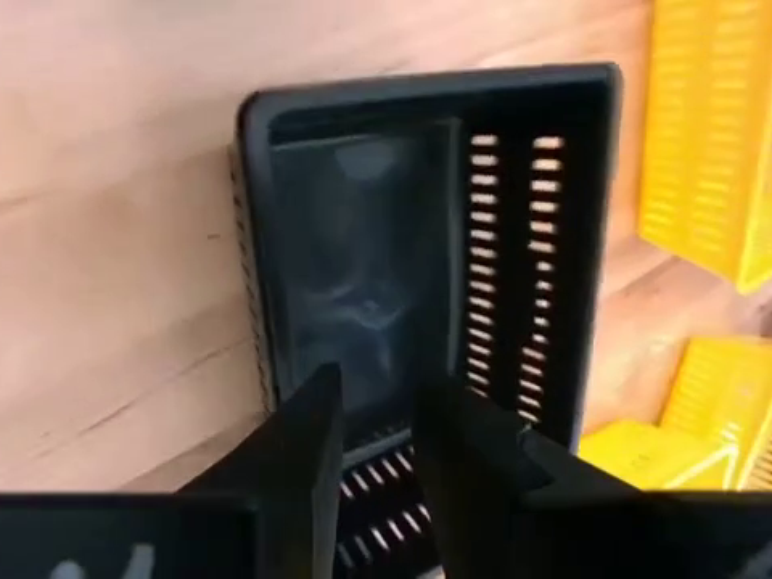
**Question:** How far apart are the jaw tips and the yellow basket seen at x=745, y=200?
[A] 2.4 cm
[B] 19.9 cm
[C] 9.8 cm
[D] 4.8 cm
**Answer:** [B]

